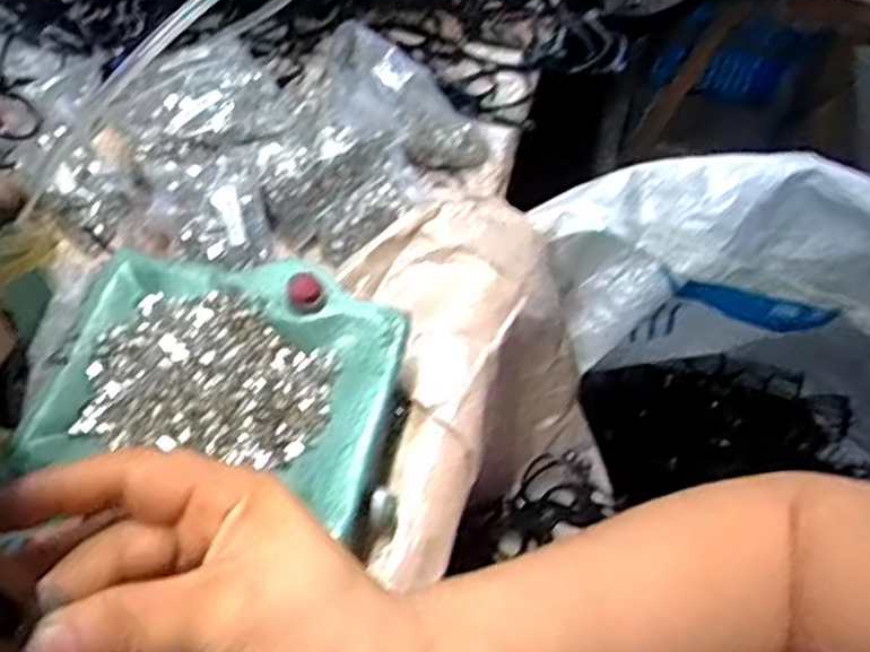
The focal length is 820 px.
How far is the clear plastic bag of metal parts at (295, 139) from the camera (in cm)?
62.2
